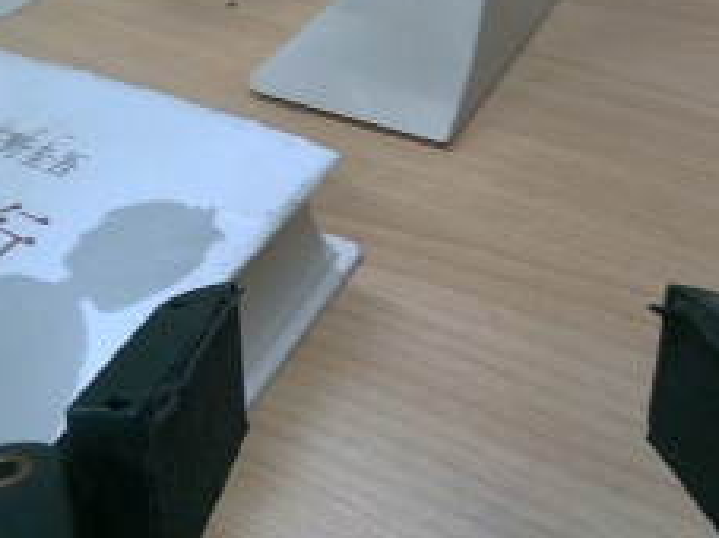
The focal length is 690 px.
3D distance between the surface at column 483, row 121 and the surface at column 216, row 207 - 0.112 metres
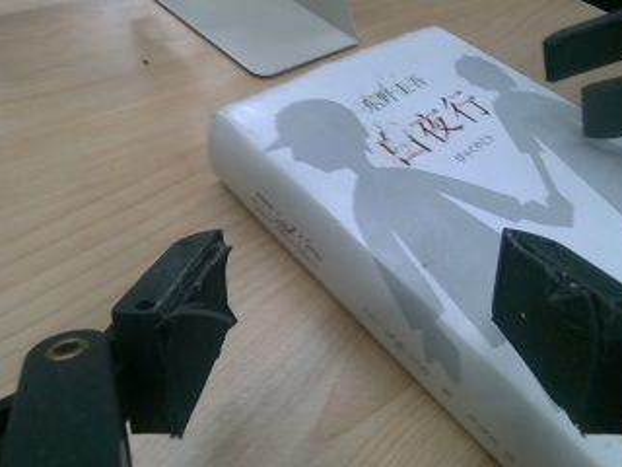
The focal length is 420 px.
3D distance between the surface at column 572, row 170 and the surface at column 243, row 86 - 0.172 metres
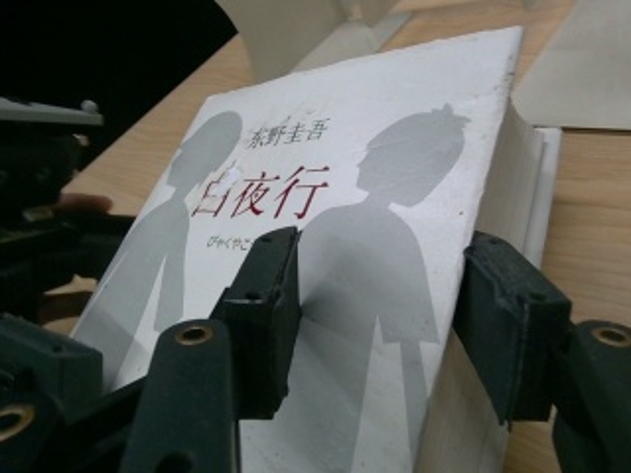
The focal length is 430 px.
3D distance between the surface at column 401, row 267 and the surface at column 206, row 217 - 0.100 metres
